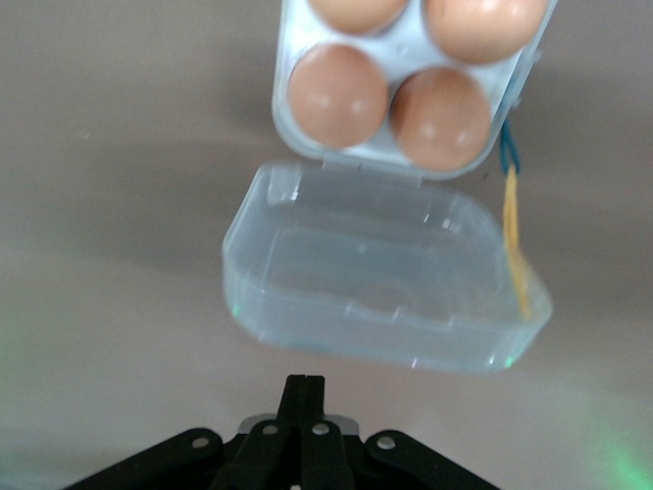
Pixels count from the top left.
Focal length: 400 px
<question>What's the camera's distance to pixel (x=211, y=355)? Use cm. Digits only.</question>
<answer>32.3</answer>
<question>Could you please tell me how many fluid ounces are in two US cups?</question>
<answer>There are 16 US fluid ounces in two US cups.</answer>
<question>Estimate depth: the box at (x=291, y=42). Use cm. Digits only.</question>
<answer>16.3</answer>
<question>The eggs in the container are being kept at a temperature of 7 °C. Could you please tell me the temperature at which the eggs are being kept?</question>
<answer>The eggs are being kept at 7 °C.</answer>
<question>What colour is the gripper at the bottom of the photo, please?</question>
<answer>Black.</answer>
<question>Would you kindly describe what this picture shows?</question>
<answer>A plastic container holding brown eggs sits with its clear lid open on a plain surface, with a gripper visible at the bottom edge.</answer>
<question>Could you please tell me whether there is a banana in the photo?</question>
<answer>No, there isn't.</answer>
